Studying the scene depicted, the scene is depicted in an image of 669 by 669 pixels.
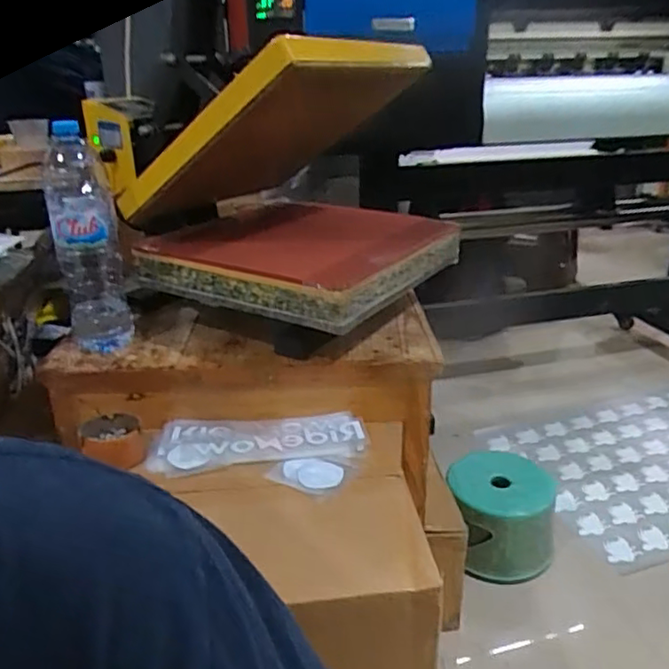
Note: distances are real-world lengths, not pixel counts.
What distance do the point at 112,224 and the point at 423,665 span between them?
69.5 cm

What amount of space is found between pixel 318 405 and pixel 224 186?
1.572ft

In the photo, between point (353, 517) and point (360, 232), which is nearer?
point (353, 517)

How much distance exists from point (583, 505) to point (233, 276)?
116.0 cm

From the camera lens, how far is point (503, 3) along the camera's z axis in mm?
1582

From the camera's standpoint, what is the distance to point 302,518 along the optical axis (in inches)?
27.85

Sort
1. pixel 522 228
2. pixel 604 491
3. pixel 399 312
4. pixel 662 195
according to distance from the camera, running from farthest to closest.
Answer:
pixel 662 195 > pixel 522 228 > pixel 604 491 > pixel 399 312

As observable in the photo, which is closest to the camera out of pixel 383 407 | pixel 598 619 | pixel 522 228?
pixel 383 407

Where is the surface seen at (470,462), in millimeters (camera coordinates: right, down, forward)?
(329, 309, 1458)

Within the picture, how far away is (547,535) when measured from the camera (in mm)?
1273

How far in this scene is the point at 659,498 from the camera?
5.087 feet

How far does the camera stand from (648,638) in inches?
47.40

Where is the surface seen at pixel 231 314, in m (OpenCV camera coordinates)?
(-0.168, -0.033, 0.984)

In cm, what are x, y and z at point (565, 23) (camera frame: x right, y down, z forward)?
(66.7, -89.8, 174.6)

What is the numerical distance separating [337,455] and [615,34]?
167.8 centimetres

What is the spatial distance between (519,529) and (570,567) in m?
0.206

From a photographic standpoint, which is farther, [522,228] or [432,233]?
[522,228]

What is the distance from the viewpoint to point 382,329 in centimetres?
97.0

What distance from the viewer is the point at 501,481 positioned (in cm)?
138.0

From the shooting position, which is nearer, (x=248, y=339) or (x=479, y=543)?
(x=248, y=339)

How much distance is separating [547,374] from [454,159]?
3.014 feet

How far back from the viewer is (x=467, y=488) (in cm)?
134.9

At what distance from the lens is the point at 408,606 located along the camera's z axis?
631mm
